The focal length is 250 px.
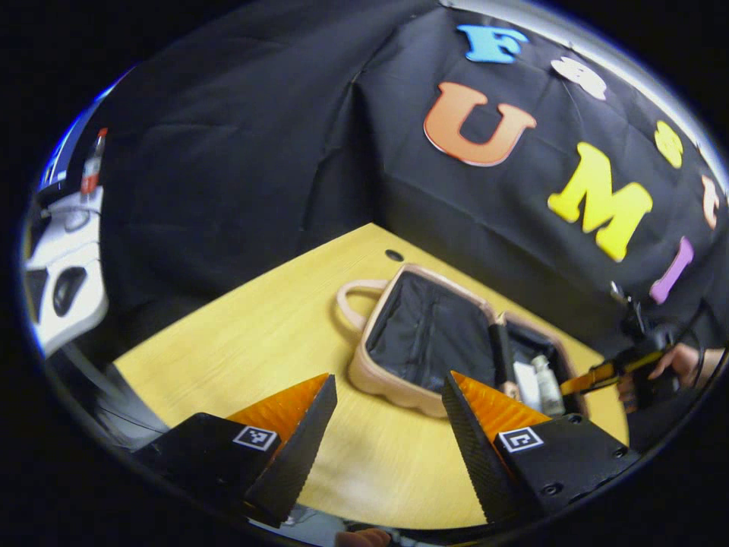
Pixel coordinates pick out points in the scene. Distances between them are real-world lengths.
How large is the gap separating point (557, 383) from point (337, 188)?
822mm

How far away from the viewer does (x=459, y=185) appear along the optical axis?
57.1 centimetres

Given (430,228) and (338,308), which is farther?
(430,228)

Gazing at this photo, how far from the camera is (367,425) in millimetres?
207

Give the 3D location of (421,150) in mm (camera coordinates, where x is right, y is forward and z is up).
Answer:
(144, 570, 389)

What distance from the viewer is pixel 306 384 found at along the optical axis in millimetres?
122

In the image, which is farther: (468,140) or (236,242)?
(236,242)

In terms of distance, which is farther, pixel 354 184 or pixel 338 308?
pixel 354 184

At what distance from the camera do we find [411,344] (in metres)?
0.273

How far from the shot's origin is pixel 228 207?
562 millimetres

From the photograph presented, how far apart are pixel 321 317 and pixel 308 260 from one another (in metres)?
0.133

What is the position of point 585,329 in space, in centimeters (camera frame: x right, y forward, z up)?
(76.2, 55.5, -22.6)

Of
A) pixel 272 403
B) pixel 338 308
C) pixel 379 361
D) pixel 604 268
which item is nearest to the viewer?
pixel 272 403

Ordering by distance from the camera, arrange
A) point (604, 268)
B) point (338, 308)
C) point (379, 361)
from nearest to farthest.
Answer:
point (379, 361) → point (338, 308) → point (604, 268)

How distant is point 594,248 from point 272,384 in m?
0.821

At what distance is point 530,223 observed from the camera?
20.69 inches

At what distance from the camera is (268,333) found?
0.850 feet

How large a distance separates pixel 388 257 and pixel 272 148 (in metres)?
0.454

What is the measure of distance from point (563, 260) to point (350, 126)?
77.6 cm

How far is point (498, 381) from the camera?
0.271 metres

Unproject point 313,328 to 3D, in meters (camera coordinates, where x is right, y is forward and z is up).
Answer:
(-0.067, 0.295, -0.079)

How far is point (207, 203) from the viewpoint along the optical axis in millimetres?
518

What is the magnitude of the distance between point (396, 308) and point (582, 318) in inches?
28.77
